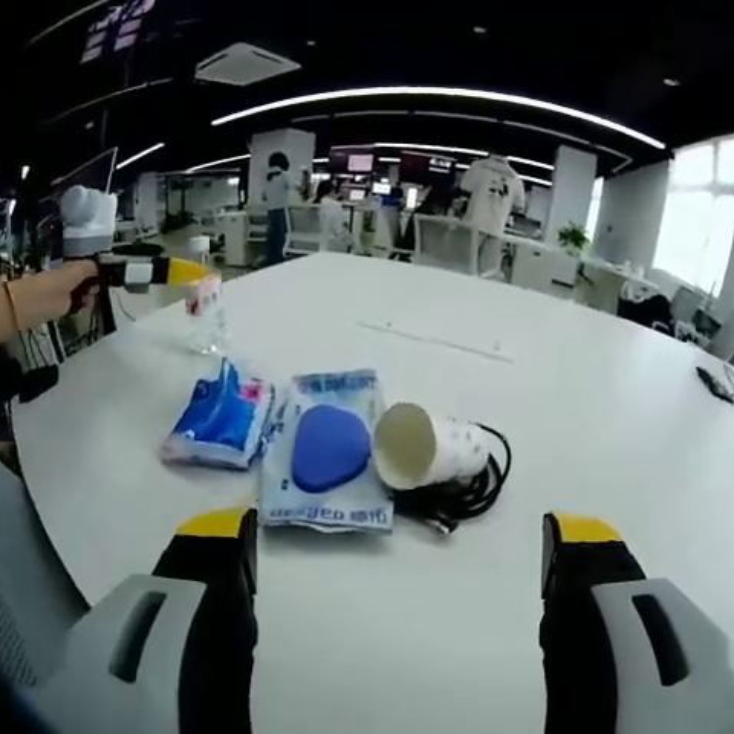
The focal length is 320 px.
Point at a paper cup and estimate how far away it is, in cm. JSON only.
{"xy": [422, 450], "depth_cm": 22.9}
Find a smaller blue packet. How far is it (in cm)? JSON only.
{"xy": [219, 431], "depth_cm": 28.1}
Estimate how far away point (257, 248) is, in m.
3.75
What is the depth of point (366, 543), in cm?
22.5
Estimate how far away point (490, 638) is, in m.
0.16
